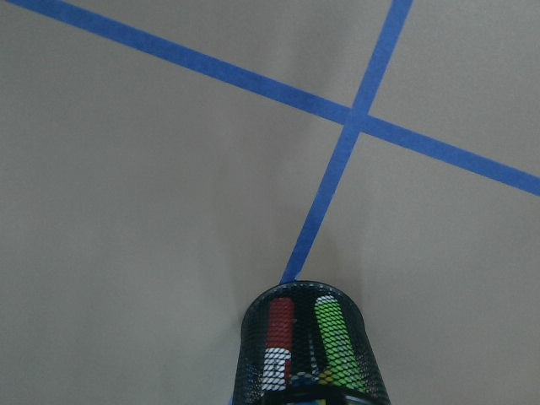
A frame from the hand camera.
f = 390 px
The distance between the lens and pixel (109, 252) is 24.6 centimeters.
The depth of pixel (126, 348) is 26.8 centimeters.
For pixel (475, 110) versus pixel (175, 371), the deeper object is pixel (175, 371).
